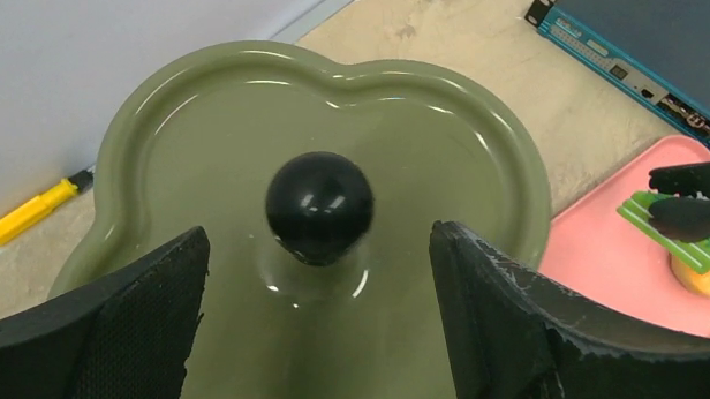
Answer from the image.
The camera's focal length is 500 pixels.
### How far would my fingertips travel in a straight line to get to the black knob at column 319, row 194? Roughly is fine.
approx. 2 centimetres

